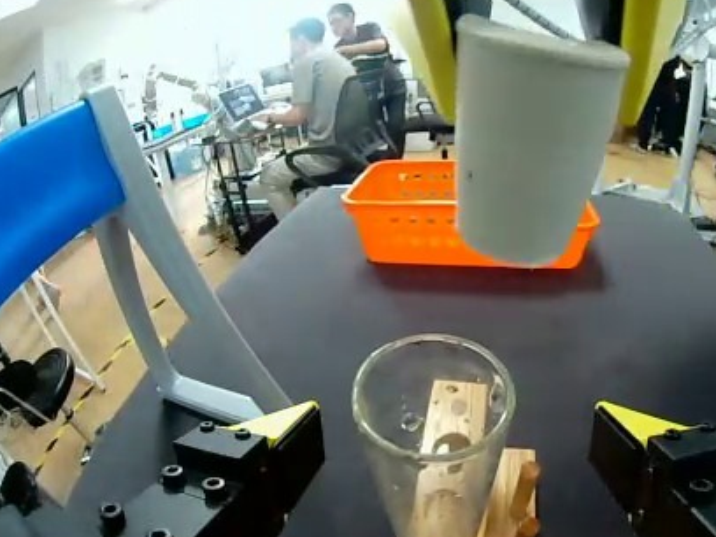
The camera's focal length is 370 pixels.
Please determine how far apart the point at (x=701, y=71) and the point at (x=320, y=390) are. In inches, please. 95.2 in
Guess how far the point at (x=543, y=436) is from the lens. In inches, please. 9.1 in
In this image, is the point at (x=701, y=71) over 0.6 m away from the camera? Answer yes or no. Yes
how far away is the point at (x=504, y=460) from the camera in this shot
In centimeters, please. 20.9 cm
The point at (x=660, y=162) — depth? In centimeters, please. 286.7 cm
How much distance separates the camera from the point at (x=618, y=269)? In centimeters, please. 36.9 cm
